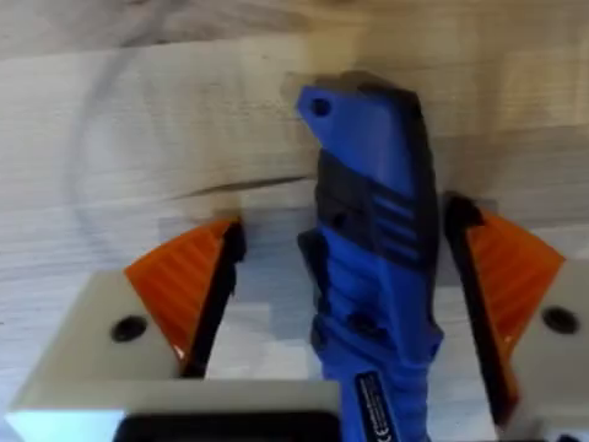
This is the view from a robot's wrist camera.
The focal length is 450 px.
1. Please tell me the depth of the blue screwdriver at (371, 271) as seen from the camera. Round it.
19 centimetres
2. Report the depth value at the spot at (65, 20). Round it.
19 centimetres
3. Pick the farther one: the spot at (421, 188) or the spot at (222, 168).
the spot at (222, 168)
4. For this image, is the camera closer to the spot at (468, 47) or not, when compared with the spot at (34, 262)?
yes
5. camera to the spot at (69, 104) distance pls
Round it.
20 centimetres
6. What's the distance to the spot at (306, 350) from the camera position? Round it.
24 centimetres
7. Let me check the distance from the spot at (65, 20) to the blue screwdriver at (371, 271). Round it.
17 centimetres
